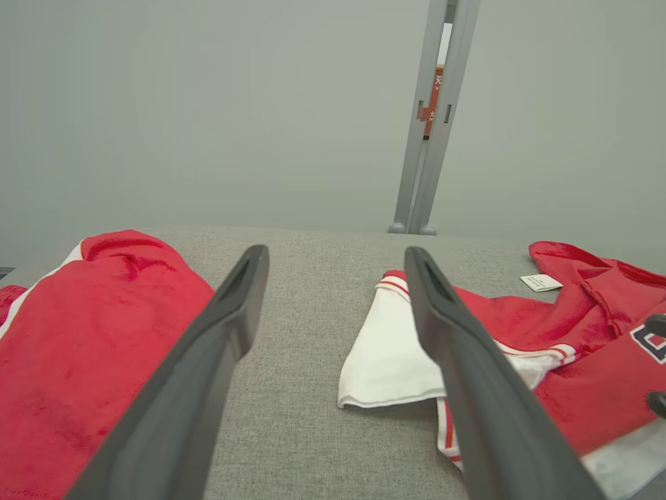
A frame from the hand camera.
### The surface at (535, 41) or the surface at (504, 246), farther from camera? Use a full sentence.
For the surface at (535, 41) versus the surface at (504, 246), the deeper object is the surface at (535, 41).

### Is distance camera to the surface at (239, 39) smaller than 91cm?
yes

### Estimate how far from the lens the surface at (111, 252) is. Answer in centimetres. Tell me briefly.
The surface at (111, 252) appears at a camera distance of 31cm.

### What distance separates the surface at (111, 252) from the surface at (528, 117) (centimetres)? Use a full sentence.
distance from the surface at (111, 252) to the surface at (528, 117) is roughly 74cm

### What is the Euclidean distance between the surface at (127, 107) and the surface at (239, 39) (centimetres)? Use a full sentence.
The direct distance between the surface at (127, 107) and the surface at (239, 39) works out to 26cm.

### Checking: how far is the surface at (528, 117) from my camera right now (centimetres)? Use a full sentence.
The z-distance from the camera to the surface at (528, 117) is 66cm.

